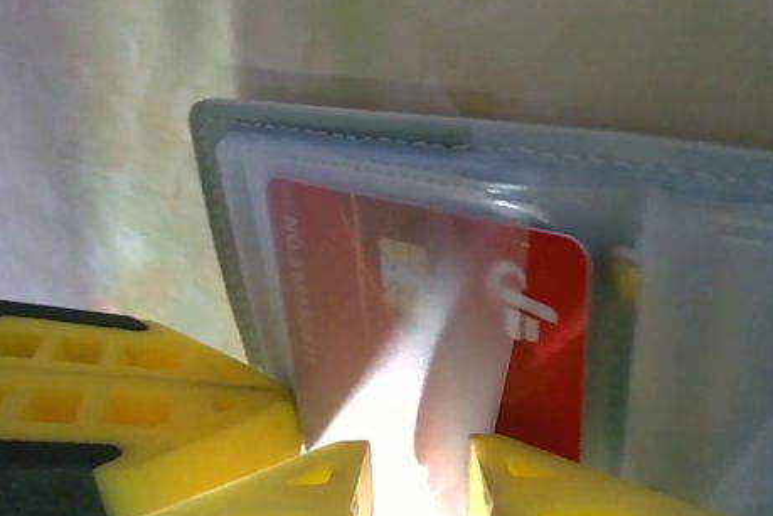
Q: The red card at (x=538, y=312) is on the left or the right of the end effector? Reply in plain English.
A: Compared with the jaws, the red card at (x=538, y=312) is off to the right.
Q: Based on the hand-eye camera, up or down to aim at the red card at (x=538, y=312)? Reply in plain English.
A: Judging by the wrist camera, the tool tip reaches alignment with the red card at (x=538, y=312) by moving up.
